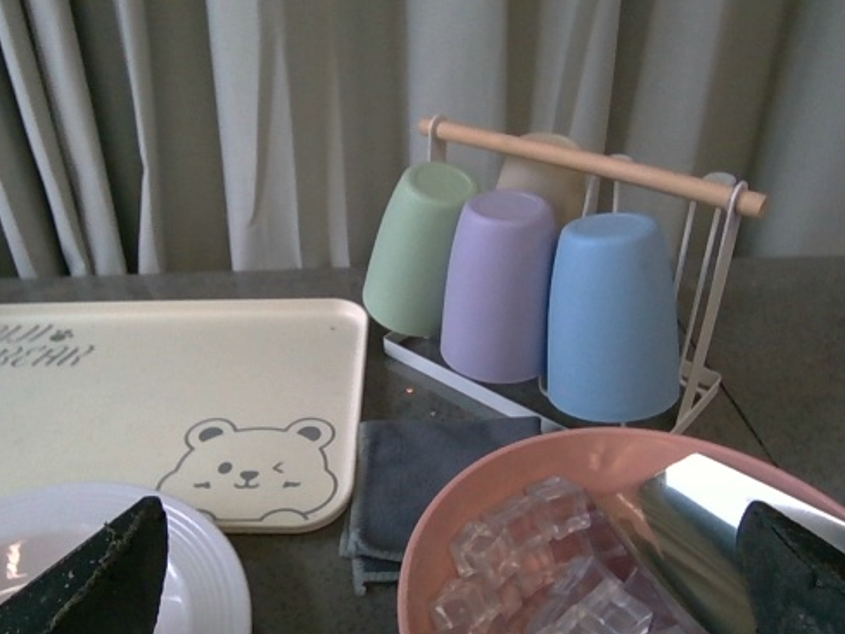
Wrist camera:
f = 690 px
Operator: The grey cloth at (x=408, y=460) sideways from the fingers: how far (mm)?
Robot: Left: 1 millimetre.
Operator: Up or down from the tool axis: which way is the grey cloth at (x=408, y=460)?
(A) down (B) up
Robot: (A) down
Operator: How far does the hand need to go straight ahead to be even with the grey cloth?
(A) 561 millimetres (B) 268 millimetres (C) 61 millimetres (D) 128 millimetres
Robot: (B) 268 millimetres
